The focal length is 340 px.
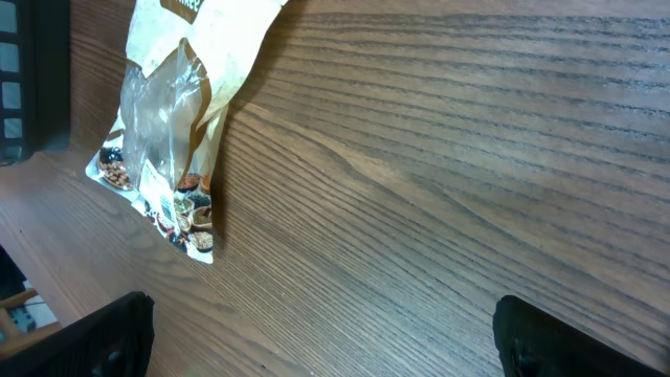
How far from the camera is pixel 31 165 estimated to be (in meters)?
0.481

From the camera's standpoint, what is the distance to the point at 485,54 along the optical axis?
15.3cm

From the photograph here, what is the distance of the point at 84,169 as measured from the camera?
0.391 metres

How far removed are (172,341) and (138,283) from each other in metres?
0.073

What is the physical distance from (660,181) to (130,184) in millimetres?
339

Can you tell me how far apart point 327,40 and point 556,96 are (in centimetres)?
12.0

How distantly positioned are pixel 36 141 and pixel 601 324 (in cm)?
51.8

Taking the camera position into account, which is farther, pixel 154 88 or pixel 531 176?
pixel 154 88

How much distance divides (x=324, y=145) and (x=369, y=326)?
0.375 ft

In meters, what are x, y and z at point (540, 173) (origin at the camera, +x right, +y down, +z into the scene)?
(0.091, -0.006, 0.148)

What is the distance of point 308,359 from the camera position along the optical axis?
240 mm

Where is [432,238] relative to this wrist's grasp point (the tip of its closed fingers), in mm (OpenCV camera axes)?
(53, -8, 84)

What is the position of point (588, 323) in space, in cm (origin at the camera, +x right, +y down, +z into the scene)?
(11.2, 5.9, 14.6)

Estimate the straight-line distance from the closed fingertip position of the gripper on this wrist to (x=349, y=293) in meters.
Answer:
0.123

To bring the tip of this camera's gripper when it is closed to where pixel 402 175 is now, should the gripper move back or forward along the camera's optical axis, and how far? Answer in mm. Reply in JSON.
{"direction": "forward", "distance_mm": 88}

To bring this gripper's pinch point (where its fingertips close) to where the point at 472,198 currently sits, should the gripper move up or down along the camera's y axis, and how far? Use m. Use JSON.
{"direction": "up", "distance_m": 0.029}

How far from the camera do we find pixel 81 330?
0.070m

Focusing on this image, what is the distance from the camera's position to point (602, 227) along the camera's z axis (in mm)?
139

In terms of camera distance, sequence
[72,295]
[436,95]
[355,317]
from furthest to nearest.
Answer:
[72,295], [355,317], [436,95]

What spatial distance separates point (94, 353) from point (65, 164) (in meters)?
0.449

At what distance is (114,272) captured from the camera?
15.27 inches

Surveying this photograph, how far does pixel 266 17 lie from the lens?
0.184 metres

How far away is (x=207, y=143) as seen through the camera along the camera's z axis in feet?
0.771

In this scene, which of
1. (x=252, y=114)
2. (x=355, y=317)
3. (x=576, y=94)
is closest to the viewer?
(x=576, y=94)

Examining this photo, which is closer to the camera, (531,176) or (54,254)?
(531,176)

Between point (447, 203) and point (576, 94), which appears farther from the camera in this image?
point (447, 203)

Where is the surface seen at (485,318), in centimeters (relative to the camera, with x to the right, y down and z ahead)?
(7.7, 6.6, 17.0)
